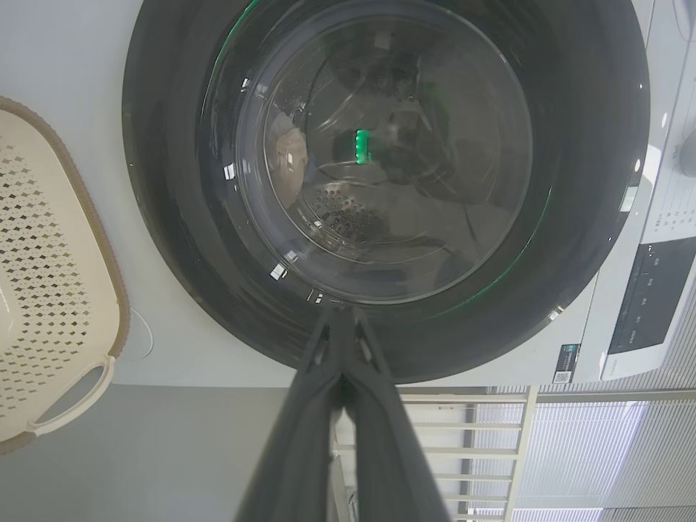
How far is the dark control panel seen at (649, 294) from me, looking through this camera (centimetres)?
Around 43.3 cm
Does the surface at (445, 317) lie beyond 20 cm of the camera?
Yep
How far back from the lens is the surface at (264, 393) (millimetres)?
Around 495 mm
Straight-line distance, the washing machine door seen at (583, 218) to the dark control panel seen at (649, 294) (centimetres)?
Around 21.1 cm
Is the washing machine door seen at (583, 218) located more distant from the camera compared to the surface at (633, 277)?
Nope
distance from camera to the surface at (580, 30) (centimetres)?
Around 27.0 cm
